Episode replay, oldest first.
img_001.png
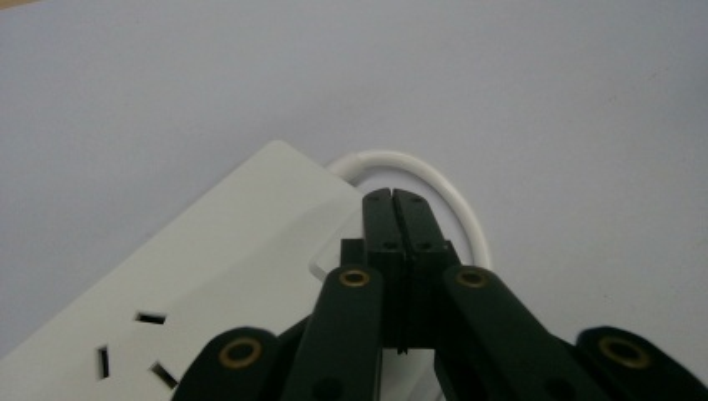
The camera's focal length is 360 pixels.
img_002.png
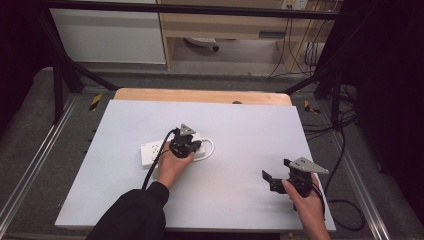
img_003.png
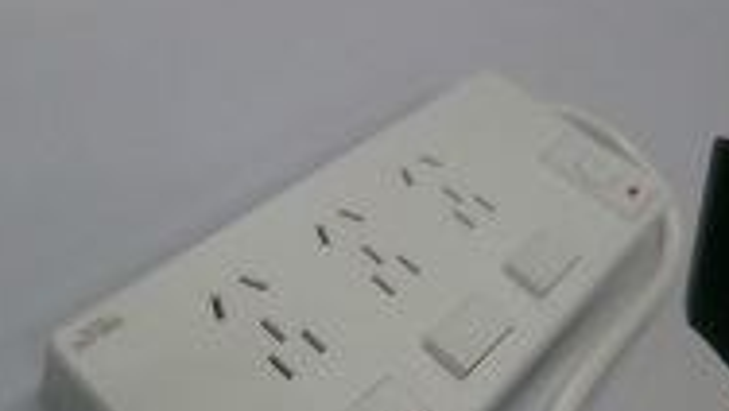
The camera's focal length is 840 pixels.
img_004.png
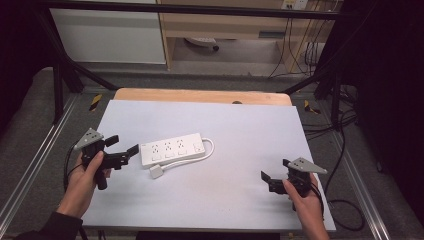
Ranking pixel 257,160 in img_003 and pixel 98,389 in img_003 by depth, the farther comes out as pixel 257,160 in img_003.
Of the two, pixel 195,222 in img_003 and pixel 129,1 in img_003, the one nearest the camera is pixel 195,222 in img_003.
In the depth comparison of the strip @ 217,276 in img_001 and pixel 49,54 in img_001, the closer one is the strip @ 217,276 in img_001.
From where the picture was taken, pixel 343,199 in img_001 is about 4.8 inches away.
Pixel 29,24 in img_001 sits 7.7 inches from the camera.
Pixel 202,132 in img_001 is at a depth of 6.5 inches.
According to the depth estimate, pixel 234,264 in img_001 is 4.2 inches from the camera.
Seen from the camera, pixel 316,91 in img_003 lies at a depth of 13.7 inches.
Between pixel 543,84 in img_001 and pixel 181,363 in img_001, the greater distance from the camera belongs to pixel 543,84 in img_001.
